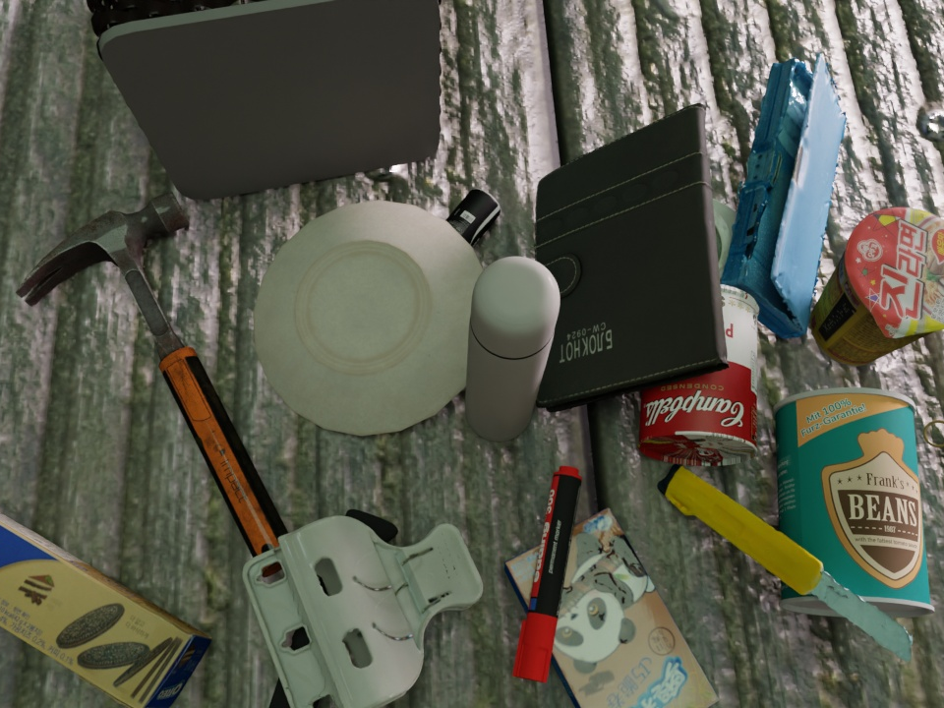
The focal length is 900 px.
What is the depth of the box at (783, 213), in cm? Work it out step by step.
Opposite edges: (822, 56), (772, 332)
Physical size parallel to the image plane ≈ 23.0 cm
Size in the image = sqrt((822 - 772)^2 + (332 - 56)^2) = 280 px
Depth = focal length * physical size / size in the image = 900 * 23.0 / 280 = 73.9 cm
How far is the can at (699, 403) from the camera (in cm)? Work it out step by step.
Opposite edges: (723, 285), (717, 466)
Physical size parallel to the image plane ≈ 13.6 cm
Size in the image = sqrt((723 - 717)^2 + (466 - 285)^2) = 181 px
Depth = focal length * physical size / size in the image = 900 * 13.6 / 181 = 67.6 cm
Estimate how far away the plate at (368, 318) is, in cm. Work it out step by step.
Opposite edges: (368, 200), (368, 435)
Physical size parallel to the image plane ≈ 18.0 cm
Size in the image = 435 - 200 = 235 px
Depth = focal length * physical size / size in the image = 900 * 18.0 / 235 = 68.9 cm
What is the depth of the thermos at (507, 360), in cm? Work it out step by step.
Opposite edges: (520, 256), (502, 442)
Physical size parallel to the image plane ≈ 12.4 cm
Size in the image = sqrt((520 - 502)^2 + (442 - 256)^2) = 187 px
Depth = focal length * physical size / size in the image = 900 * 12.4 / 187 = 59.7 cm
